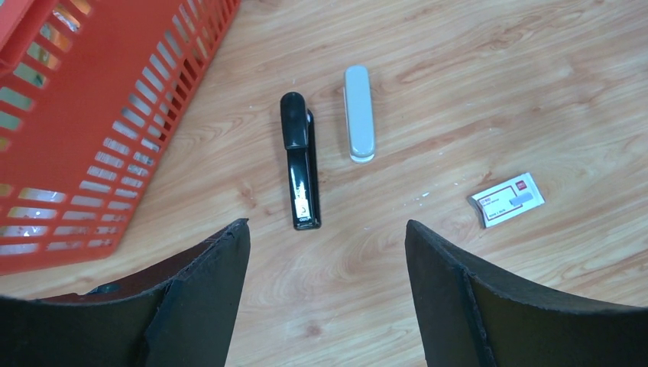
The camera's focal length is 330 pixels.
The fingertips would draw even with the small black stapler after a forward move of 16.3 cm.
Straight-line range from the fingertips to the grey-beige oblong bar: 24.0 cm.
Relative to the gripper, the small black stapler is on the left.
